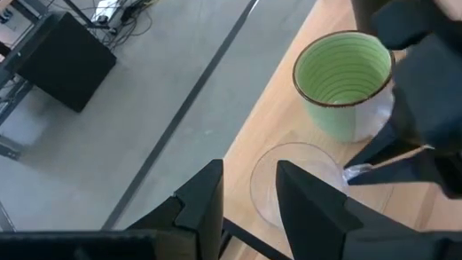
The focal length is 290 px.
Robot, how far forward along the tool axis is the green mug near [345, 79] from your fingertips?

0.196 meters

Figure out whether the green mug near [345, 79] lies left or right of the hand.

Right

